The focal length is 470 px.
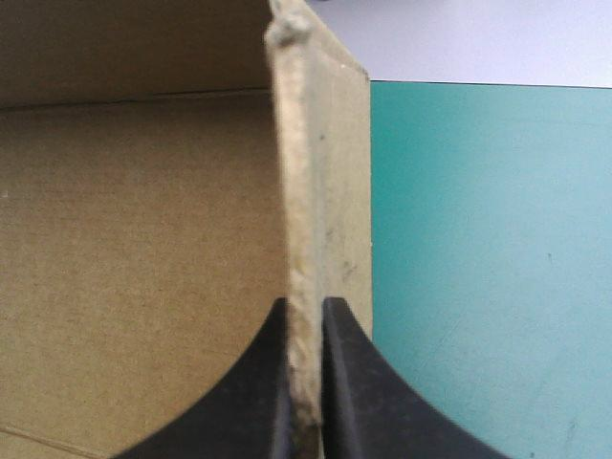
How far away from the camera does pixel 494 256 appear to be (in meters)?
0.446

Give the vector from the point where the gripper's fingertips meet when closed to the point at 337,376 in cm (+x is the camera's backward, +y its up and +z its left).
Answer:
(3.9, 0.2, -0.4)

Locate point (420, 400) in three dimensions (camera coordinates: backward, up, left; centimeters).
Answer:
(-7.7, -3.1, -1.9)

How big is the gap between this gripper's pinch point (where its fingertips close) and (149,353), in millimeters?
113

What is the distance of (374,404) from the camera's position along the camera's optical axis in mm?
73

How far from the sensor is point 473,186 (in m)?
0.489

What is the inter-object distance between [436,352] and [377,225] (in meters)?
0.145

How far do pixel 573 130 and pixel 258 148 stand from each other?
0.422 meters

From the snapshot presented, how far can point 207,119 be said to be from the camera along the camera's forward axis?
0.186m

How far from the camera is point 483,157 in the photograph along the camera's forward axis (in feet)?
1.650

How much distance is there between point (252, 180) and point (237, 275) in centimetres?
3.9

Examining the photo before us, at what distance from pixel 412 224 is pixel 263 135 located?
1.123ft

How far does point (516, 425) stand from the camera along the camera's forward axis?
37.3cm

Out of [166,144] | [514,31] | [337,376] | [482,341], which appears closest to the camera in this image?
[337,376]

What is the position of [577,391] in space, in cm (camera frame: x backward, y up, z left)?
(-36.9, -14.3, -21.0)

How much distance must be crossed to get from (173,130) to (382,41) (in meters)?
0.531

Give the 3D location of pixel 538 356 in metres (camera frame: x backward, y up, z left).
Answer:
(-0.391, -0.122, -0.192)

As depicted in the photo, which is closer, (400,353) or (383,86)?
(400,353)

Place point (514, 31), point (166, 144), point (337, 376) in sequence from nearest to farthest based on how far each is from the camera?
point (337, 376)
point (166, 144)
point (514, 31)

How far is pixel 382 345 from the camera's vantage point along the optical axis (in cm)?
44.3

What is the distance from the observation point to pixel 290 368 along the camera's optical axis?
0.088 m

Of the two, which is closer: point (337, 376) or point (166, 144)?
point (337, 376)

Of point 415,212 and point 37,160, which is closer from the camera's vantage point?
point 37,160

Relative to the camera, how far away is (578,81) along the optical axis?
0.512 metres

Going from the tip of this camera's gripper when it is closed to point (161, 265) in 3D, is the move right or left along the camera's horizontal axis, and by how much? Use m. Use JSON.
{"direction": "left", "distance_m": 0.062}

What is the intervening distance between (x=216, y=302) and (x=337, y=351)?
110mm

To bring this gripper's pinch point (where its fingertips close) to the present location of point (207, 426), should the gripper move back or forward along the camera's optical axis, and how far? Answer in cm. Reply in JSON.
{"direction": "back", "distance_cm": 5.6}
